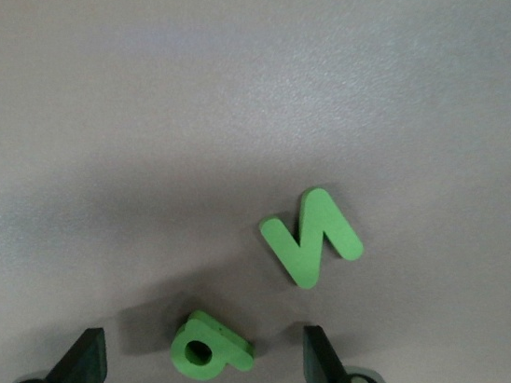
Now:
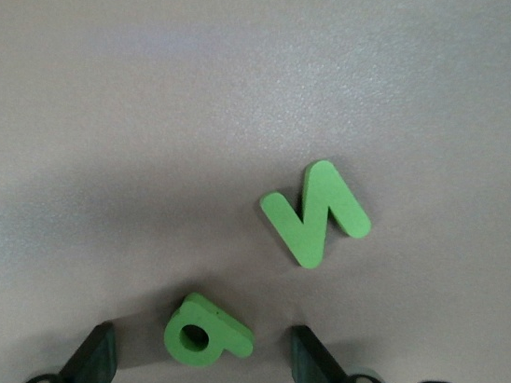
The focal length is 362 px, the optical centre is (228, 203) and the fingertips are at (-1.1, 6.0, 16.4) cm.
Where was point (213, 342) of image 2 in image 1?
[216, 356]
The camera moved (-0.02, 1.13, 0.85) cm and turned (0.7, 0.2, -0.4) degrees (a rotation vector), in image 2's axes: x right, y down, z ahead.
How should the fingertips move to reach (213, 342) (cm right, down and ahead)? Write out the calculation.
Same point in image 1: (216, 356)
Lens distortion: small
Without the rotation = (216, 356) rotated by (-0.7, -0.2, 0.4) degrees = (214, 361)
Disparity in y = 361 - 342 = 19 px
Pixels from centre = 361 - 203 = 158 px
Depth = (focal length · move down - pixels from centre · move ahead) / disparity = (362 · 1.13 - 158 · 0.85) / 19 = (409.06 - 134.3) / 19 = 274.76 / 19 = 14.5 cm
Right of the camera = (x - centre x) · depth / focal length = (213 - 228) · 14.5 / 362 = -0.6 cm
Down from the camera = (y - centre y) · depth / focal length = (342 - 203) · 14.5 / 362 = 5.6 cm
From the fingertips = (right, down, depth) - fingertips = (-0.6, 5.6, 14.5) - (-1.1, 6.0, 16.4) = (0.5, -0.4, -1.9) cm
Is that point where the fingertips would close? yes
